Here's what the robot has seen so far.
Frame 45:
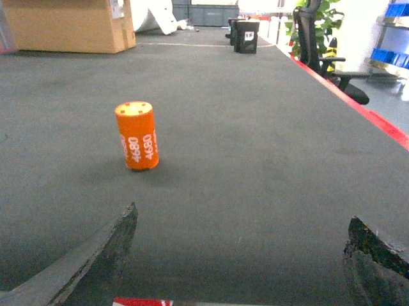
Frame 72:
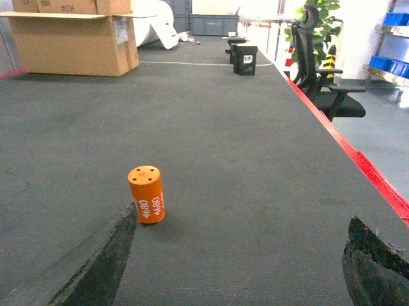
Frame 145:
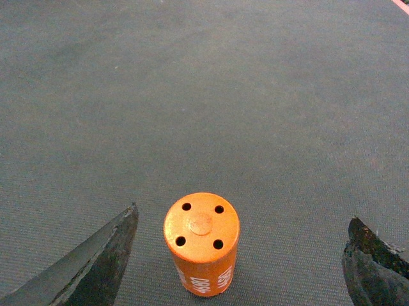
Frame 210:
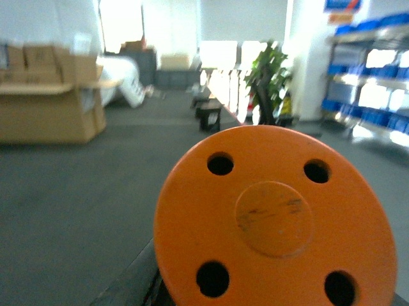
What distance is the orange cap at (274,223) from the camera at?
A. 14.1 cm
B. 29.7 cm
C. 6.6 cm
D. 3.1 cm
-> C
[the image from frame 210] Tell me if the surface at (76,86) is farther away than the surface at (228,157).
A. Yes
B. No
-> A
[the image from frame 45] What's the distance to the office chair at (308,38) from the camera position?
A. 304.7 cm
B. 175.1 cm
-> B
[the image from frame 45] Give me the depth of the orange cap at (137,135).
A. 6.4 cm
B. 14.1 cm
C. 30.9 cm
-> C
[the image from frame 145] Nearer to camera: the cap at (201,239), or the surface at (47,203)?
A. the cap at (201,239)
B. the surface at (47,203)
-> A
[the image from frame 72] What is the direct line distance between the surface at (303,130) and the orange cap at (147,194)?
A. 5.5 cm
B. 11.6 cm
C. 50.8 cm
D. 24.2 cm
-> C
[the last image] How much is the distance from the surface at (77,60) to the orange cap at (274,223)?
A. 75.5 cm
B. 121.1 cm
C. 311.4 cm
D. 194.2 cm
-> B
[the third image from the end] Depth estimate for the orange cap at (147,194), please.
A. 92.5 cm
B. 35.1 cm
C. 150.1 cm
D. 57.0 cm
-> B
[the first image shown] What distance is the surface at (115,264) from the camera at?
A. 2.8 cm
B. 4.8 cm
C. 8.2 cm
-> C
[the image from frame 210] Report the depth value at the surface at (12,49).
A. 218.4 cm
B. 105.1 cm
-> B
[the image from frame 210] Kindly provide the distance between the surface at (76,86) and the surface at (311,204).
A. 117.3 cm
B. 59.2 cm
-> A
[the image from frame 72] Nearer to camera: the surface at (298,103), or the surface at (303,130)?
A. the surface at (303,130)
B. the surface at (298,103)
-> A
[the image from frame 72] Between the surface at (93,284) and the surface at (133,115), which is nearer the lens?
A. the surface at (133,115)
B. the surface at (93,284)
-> B
